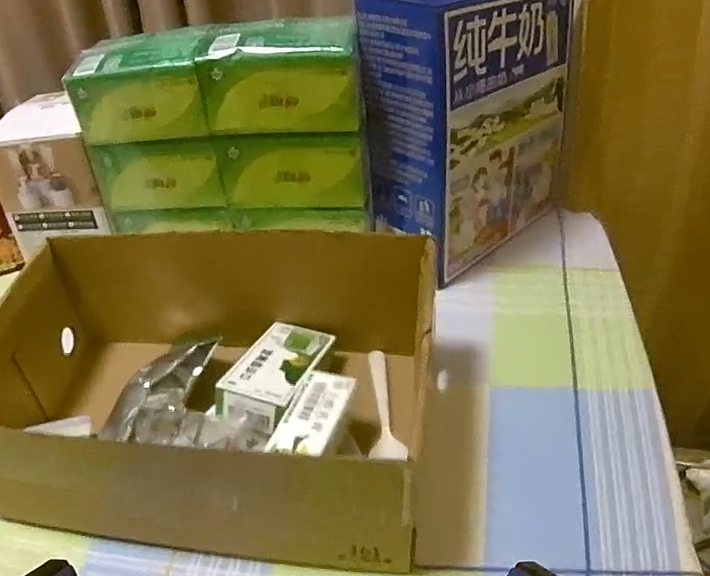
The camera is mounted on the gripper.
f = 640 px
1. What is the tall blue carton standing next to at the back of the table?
It is standing next to a stack of green packs wrapped in clear plastic.
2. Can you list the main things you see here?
Cardboard box, green packs, blue carton, small boxes, foil packaging, spoon, checked tablecloth
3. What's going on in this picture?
A table with a checked cloth holds an open cardboard box with a few small items inside, and several packaged goods stand behind it.
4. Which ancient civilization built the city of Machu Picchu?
The Inca built Machu Picchu in the 15th century.
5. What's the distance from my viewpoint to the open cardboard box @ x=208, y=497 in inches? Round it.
15 inches
